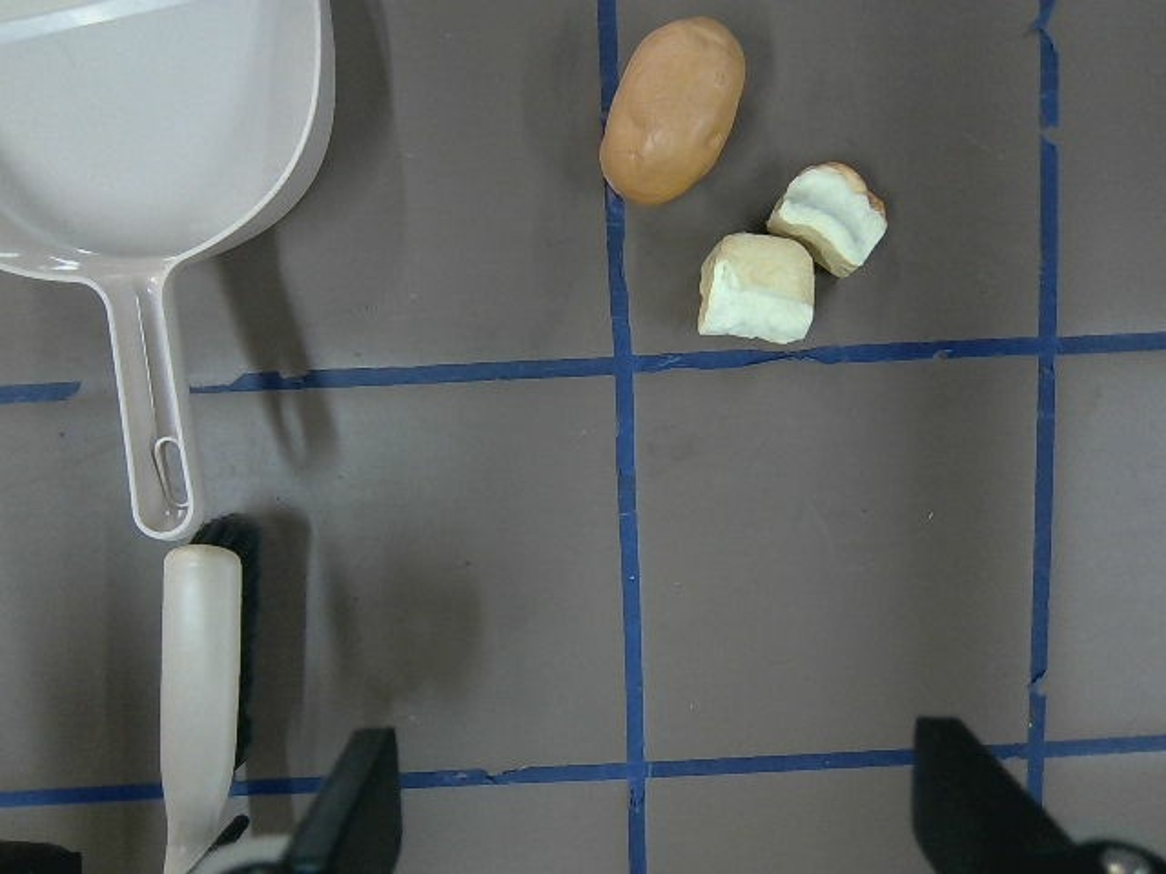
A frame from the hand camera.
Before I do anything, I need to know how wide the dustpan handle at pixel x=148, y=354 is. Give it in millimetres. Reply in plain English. From the image, the width of the dustpan handle at pixel x=148, y=354 is estimated at 29 mm.
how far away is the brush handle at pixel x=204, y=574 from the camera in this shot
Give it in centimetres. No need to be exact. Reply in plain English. The camera sees the brush handle at pixel x=204, y=574 at a depth of 42 cm.
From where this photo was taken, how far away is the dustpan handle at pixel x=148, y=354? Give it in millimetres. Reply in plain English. Relative to the camera, the dustpan handle at pixel x=148, y=354 sits at a depth of 396 mm.
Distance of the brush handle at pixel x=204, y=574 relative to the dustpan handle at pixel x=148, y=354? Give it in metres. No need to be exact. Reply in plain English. The dustpan handle at pixel x=148, y=354 and the brush handle at pixel x=204, y=574 sit about 0.11 m from each other.
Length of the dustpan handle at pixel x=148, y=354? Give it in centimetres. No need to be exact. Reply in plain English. The estimate for the length of the dustpan handle at pixel x=148, y=354 is 13 cm.
